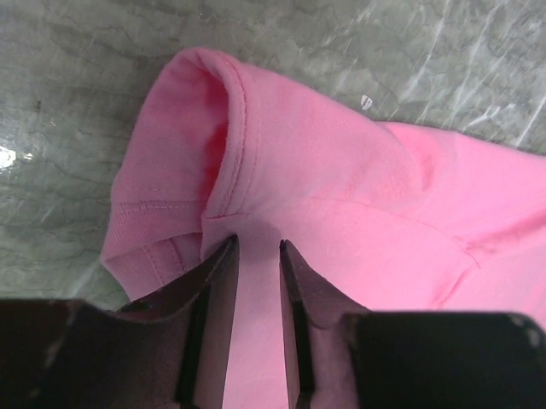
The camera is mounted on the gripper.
Q1. How much distance separates the camera from point <155, 61>? (Unit: cm) Tell me briefly.
A1. Looks like 10.8cm.

Q2. Say which is nearer to the lens: point <108, 59> or point <281, 31>. Answer in a sentence.
A2. The nearer one is point <108, 59>.

Q3. Can you estimate how far point <108, 59> is from point <281, 31>? (Unit: cm) Tell me briefly.
A3. About 6.1cm.

Q4. closest to cam between point <447, 97> and point <242, 89>? Tell me briefly.
A4. point <242, 89>

Q5. Give the depth of point <78, 147> relative to the camera. (Unit: cm) Tell me briefly.
A5. Maybe 10.9cm.

